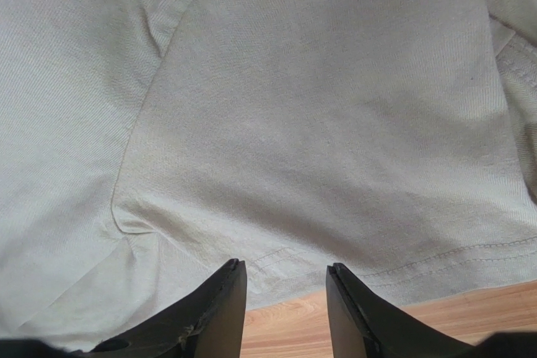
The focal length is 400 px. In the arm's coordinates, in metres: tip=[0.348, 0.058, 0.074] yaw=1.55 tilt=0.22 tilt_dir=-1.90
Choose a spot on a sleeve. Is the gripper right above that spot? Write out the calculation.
Sleeve: at (340, 166)
Spot straight below the gripper: (310, 168)
Offset right in the picture ≈ 0.014 m
Offset up in the picture ≈ 0.003 m
Picture right, in the arm's axes = (cos(yaw), sin(yaw)) = (cos(1.55), sin(1.55)) = (0.021, 1.000)
Picture up, in the arm's axes = (-sin(yaw), cos(yaw)) = (-1.000, 0.021)
Move = offset right × picture right + offset up × picture up = 0.014 × (0.021, 1.000) + 0.003 × (-1.000, 0.021) = (-0.003, 0.014) m
Goal = tip + move = (0.348, 0.058) + (-0.003, 0.014) = (0.345, 0.072) m
Length of the move = √((-0.003)² + 0.014²) = 0.014 m
Lined up (within 0.02 m)? 0.014 < 0.02, so yes
